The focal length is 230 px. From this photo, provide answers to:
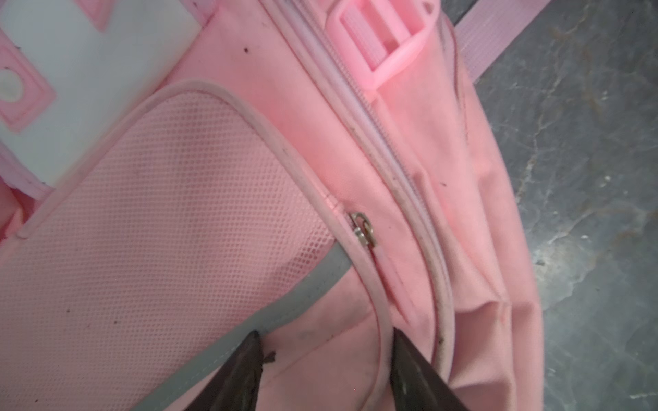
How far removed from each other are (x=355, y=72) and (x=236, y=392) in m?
0.105

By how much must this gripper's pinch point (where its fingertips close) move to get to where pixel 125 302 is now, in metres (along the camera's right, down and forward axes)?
(-0.082, -0.015, 0.000)

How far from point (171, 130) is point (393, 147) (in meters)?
0.083

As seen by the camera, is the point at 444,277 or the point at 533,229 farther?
the point at 533,229

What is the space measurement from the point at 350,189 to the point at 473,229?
47mm

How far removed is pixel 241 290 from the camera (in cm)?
8.5

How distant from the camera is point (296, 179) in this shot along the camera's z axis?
79 mm

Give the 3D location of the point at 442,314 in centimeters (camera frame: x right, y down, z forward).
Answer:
(4.2, 3.6, 8.3)

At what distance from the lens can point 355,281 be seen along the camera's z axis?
80 millimetres

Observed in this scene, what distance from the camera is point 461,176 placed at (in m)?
0.084

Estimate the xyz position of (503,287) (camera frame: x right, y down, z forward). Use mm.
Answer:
(66, 27, 85)

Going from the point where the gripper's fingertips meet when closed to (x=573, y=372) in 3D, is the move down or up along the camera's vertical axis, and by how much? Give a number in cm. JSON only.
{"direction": "down", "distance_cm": 2.5}

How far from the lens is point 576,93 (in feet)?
0.364

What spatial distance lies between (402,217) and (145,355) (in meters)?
0.114

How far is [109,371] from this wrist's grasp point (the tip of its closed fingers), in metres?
0.092

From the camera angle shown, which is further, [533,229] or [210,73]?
[533,229]

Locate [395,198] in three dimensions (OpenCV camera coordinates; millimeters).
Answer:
(24, -4, 82)

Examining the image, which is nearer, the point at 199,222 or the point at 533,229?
the point at 199,222

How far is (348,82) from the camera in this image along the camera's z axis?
0.268 feet

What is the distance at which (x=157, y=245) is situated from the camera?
91 mm

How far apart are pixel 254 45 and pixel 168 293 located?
3.74 inches

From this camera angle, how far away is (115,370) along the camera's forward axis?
0.096 m

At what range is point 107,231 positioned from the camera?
0.094m

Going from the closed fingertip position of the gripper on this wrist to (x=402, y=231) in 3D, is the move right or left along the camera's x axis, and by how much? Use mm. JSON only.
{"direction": "right", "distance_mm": 28}

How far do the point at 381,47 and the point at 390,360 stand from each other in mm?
103
